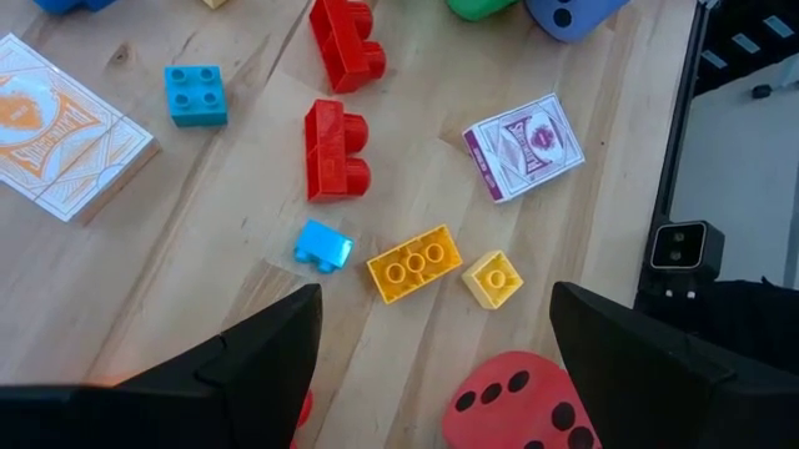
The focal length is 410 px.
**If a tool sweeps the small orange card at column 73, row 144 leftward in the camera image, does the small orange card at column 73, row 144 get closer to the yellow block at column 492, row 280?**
no

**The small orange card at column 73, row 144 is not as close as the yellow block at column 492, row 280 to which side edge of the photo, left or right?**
right

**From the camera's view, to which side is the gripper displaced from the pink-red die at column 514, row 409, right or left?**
left

